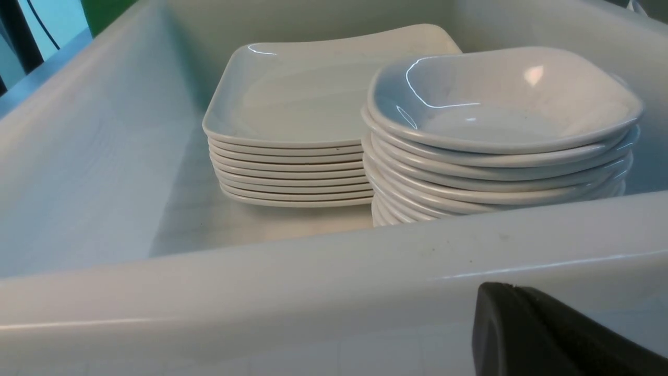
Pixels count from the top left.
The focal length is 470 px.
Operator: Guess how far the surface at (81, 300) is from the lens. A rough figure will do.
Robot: That's 6 inches.
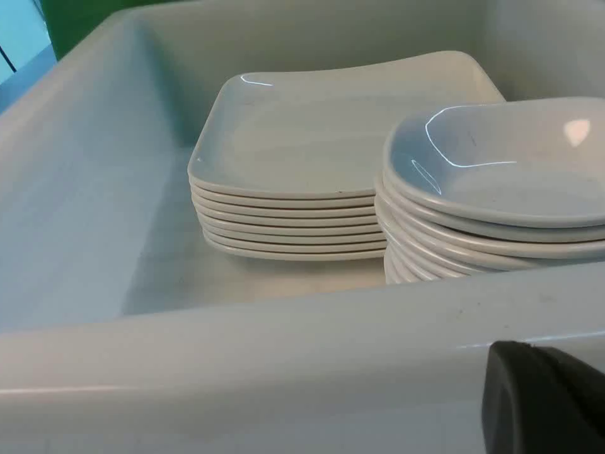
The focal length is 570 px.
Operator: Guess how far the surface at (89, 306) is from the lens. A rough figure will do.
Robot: That's 14 inches.
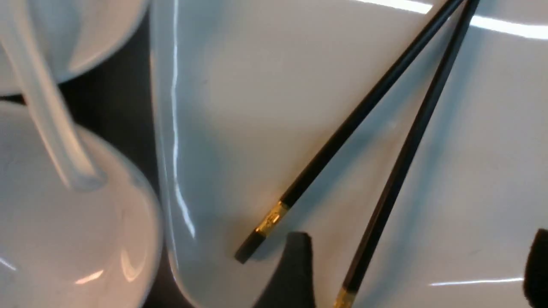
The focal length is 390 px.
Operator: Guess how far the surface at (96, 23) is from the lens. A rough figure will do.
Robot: That's 7 inches.
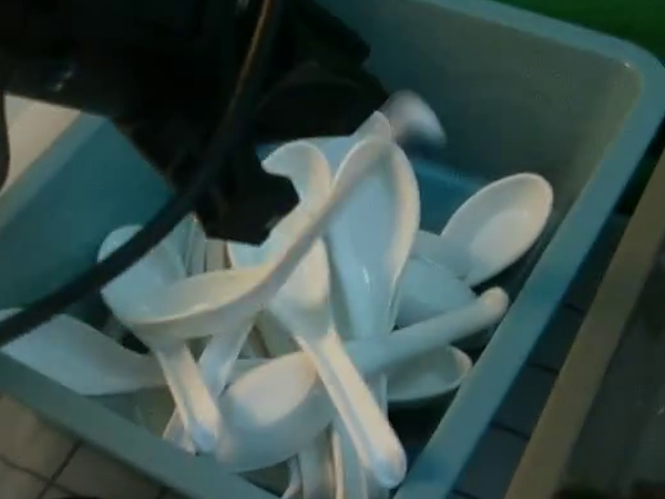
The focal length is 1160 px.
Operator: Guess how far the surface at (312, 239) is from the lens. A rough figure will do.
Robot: That's 20 inches.
